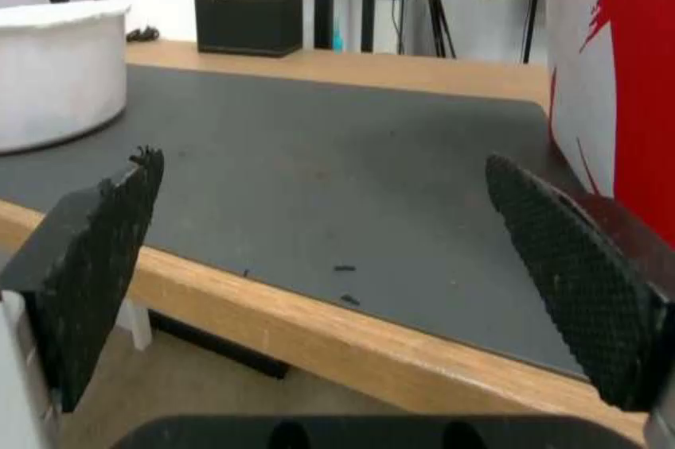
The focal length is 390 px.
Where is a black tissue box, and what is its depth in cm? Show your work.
Position in the image: (257, 22)
Endpoints: (197, 23), (302, 23)
Span in pixels = 302 − 197 = 105 px
Real span ≈ 22.4 cm
Distance = focal length × real span / span in pixels = 390 × 22.4 / 105 = 83.2 cm
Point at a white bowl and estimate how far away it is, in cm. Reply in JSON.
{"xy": [18, 78], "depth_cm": 37.8}
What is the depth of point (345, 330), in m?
0.21
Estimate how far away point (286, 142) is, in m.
0.42
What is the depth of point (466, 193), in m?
0.32
